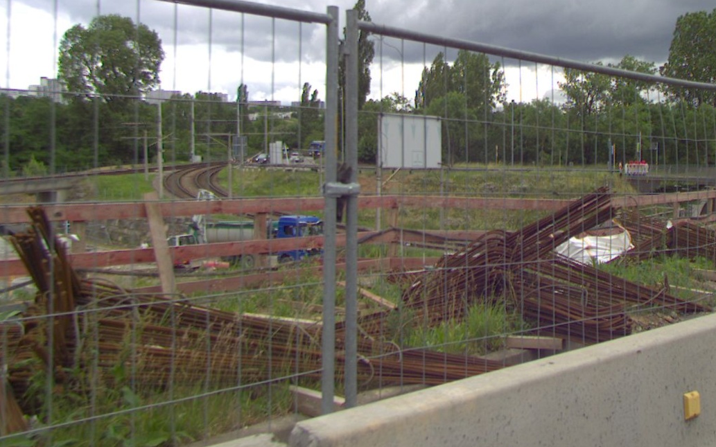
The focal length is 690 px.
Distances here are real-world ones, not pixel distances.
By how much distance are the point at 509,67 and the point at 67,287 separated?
6025 mm

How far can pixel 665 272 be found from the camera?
8.41m

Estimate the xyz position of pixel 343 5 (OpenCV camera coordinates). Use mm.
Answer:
(-49, -741, 2399)

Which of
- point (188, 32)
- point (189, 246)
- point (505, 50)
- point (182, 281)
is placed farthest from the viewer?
point (182, 281)

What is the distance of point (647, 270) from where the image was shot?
8.11 metres

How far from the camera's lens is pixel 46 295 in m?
7.86

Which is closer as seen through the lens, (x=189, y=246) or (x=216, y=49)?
(x=216, y=49)

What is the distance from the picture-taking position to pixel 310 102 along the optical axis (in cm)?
244

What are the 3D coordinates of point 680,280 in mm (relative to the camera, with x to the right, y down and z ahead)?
(3902, 676, 7966)

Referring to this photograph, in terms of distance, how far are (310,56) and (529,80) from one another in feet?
3.53

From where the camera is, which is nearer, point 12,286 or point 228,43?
point 228,43

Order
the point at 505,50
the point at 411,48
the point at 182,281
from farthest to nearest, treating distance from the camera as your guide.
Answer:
the point at 182,281, the point at 505,50, the point at 411,48

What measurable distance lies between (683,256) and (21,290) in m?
8.44

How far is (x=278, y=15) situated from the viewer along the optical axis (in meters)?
2.32

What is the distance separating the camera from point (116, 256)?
61.9 metres

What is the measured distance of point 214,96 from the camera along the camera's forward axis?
2.20 metres

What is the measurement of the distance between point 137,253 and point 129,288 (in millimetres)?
23940

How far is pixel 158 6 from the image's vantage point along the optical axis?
2.05 metres

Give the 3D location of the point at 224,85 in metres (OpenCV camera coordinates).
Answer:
(-0.41, -0.42, 2.21)

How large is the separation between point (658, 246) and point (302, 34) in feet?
28.1

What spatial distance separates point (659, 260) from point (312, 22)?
27.2ft

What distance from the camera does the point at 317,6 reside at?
2332 millimetres

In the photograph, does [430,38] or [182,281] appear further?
[182,281]
